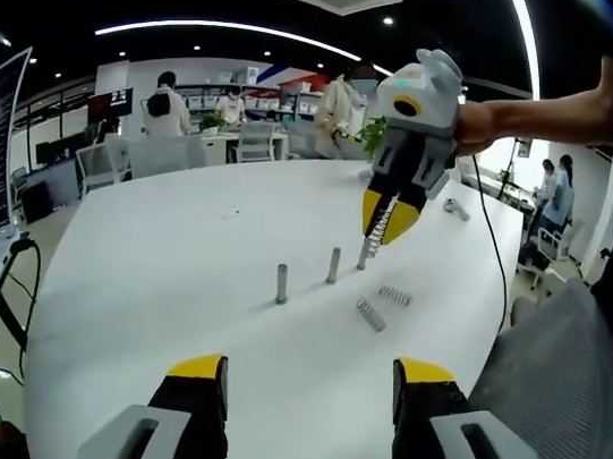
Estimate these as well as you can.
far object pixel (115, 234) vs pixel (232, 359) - pixel (115, 234)
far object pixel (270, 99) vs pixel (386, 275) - pixel (270, 99)
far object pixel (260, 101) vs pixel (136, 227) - pixel (260, 101)
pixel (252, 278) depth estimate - 359 mm
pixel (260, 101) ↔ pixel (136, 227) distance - 5362 mm
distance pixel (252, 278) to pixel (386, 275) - 230 mm
